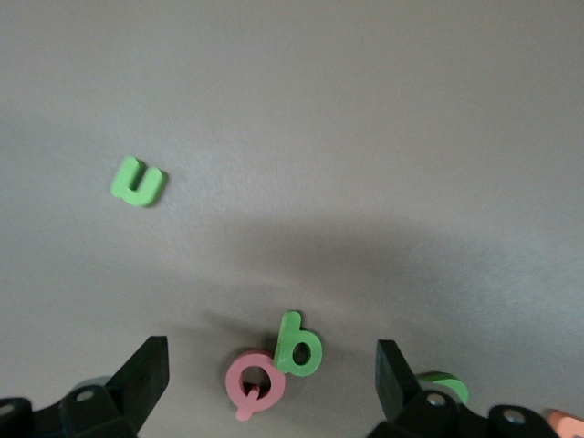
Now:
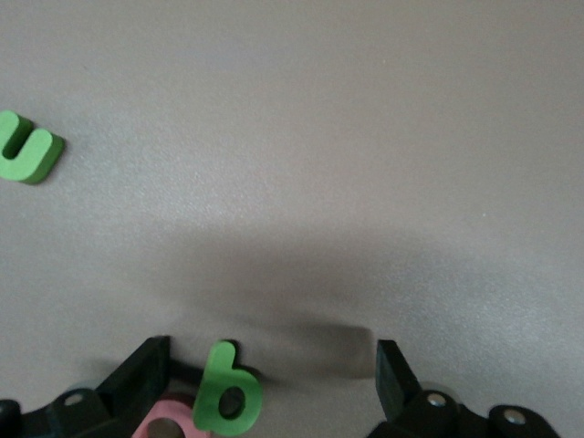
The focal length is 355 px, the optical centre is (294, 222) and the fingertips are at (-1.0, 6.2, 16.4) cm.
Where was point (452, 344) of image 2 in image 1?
[462, 306]
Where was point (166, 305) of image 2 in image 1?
[248, 287]
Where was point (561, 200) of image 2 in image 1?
[549, 189]
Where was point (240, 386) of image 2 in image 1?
[306, 342]
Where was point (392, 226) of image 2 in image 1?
[411, 219]
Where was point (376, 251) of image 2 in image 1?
[399, 239]
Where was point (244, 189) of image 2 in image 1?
[297, 198]
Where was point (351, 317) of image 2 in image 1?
[384, 289]
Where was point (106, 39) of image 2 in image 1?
[189, 96]
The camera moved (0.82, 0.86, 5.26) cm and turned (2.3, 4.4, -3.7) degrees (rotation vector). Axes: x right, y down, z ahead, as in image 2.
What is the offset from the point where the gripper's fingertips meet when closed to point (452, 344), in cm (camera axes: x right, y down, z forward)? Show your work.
Same point in image 1: (462, 306)
Lens distortion: small
Corrected for the turn = (462, 306) rotated by (-2.3, -4.4, 3.7) degrees = (425, 328)
Parallax in x = 425 - 452 = -27 px
Pixels from centre = 425 - 294 = 131 px
Depth = (focal length * move right - pixels from centre * move ahead) / parallax = (355 * 0.82 - 131 * 5.26) / (-27) = (291.1 - 689.06) / (-27) = -397.96 / (-27) = 14.7 cm
Right of the camera = (x - centre x) * depth / focal length = (452 - 294) * 14.7 / 355 = 6.5 cm
Down from the camera = (y - centre y) * depth / focal length = (344 - 222) * 14.7 / 355 = 5.1 cm
Offset = (right, down, depth) - fingertips = (6.5, 5.1, 14.7) - (-1.0, 6.2, 16.4) = (7.5, -1.1, -1.7) cm
Is that point where the fingertips would close? no
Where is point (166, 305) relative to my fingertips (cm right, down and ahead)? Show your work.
Same point in image 1: (248, 287)
Lens distortion: small
Corrected for the turn = (248, 287) rotated by (-2.3, -4.4, 3.7) degrees = (215, 299)
Parallax in x = 215 - 166 = 49 px
Pixels from centre = 215 - 294 = -79 px
Depth = (focal length * move right - pixels from centre * move ahead) / parallax = (355 * 0.82 - (-79) * 5.26) / 49 = (291.1 - (-415.54)) / 49 = 706.64 / 49 = 14.4 cm
Right of the camera = (x - centre x) * depth / focal length = (166 - 294) * 14.4 / 355 = -5.2 cm
Down from the camera = (y - centre y) * depth / focal length = (305 - 222) * 14.4 / 355 = 3.4 cm
Offset = (right, down, depth) - fingertips = (-5.2, 3.4, 14.4) - (-1.0, 6.2, 16.4) = (-4.2, -2.8, -2.0) cm
Is that point where the fingertips would close? no
